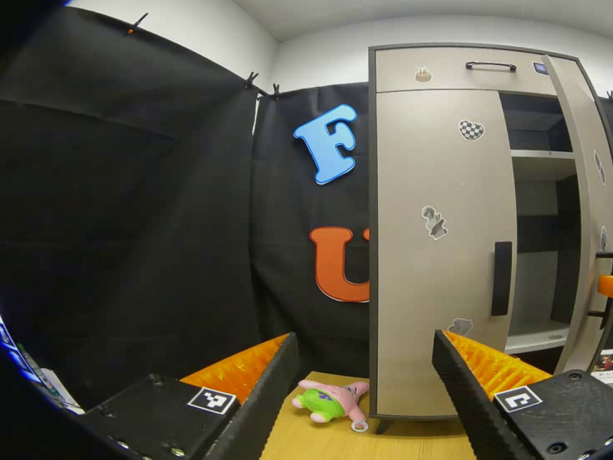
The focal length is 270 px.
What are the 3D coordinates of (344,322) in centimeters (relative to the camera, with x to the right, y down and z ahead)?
(12.9, 39.1, 93.4)

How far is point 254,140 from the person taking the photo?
1.04m

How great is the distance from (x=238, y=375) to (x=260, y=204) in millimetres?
965

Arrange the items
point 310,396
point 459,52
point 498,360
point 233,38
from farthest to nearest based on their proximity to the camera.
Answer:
1. point 233,38
2. point 310,396
3. point 459,52
4. point 498,360

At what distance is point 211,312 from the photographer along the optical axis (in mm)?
846

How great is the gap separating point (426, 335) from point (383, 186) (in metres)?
0.31

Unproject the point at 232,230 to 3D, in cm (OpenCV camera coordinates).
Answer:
(-27.5, 0.3, 95.6)

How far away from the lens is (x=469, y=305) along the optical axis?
373 millimetres

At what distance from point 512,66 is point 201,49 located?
57.22 inches

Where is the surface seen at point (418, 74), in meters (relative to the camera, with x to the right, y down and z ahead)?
(0.198, -0.348, 0.403)

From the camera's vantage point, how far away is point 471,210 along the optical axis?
0.37m

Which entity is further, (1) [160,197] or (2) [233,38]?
(2) [233,38]

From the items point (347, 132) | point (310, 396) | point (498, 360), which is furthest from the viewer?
point (347, 132)

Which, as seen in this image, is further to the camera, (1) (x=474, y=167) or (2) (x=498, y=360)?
(1) (x=474, y=167)

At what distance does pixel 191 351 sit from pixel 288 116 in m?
1.05

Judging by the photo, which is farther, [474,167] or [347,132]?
[347,132]

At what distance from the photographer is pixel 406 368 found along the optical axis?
0.42 metres

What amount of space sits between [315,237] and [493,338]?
706 millimetres

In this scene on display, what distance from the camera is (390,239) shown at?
0.43m

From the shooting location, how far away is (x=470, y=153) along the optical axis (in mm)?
369

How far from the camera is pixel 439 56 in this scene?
0.38 m

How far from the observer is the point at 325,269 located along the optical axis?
3.127ft

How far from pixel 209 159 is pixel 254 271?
20.11 inches
